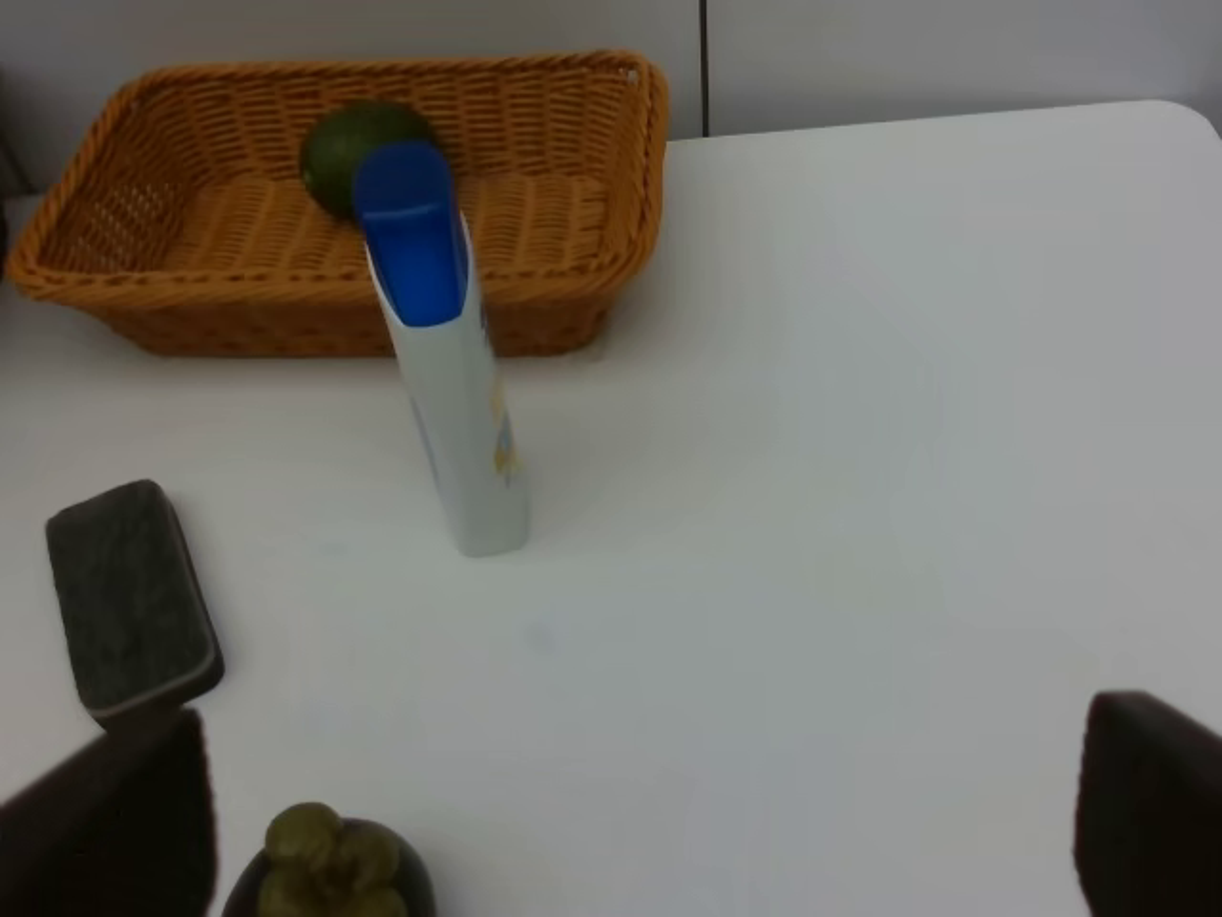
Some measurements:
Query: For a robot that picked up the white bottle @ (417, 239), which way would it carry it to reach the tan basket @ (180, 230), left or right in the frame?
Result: Left
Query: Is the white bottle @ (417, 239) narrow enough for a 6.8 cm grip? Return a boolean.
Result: True
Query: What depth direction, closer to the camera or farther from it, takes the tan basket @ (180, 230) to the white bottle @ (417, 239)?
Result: Closer
